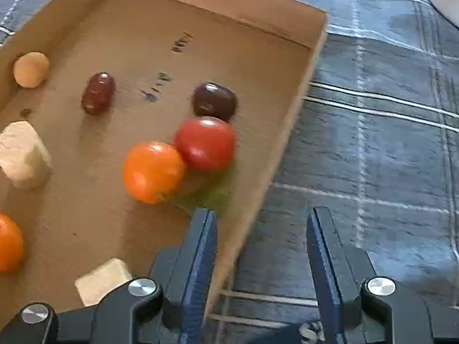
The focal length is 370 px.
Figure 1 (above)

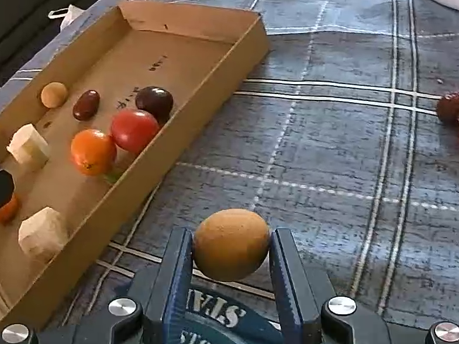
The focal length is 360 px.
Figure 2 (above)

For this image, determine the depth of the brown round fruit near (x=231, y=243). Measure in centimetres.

11.2 centimetres

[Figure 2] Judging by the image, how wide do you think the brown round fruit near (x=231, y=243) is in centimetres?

2.5 centimetres

